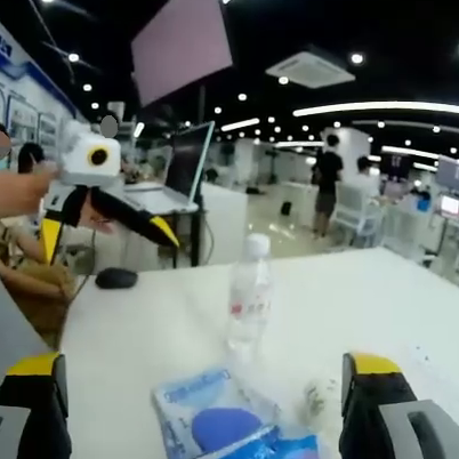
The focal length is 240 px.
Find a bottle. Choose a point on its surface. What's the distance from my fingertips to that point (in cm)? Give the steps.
Where the fingertips would meet: at (221, 350), depth ≈ 12.8 cm
Bottle: at (250, 291), depth ≈ 31.2 cm
Forward = object depth - fingertip depth = 31.2 - 12.8 = 18.4 cm
Right of the fingertips ≈ 5.3 cm
Down from the fingertips ≈ -0.3 cm
Distance = sqrt(forward^2 + right^2 + down^2) = sqrt(18.4^2 + 5.3^2 + (-0.3)^2) = 19.2 cm
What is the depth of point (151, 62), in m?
0.679
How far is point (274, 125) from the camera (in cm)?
483.3
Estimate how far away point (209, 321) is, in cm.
42.3
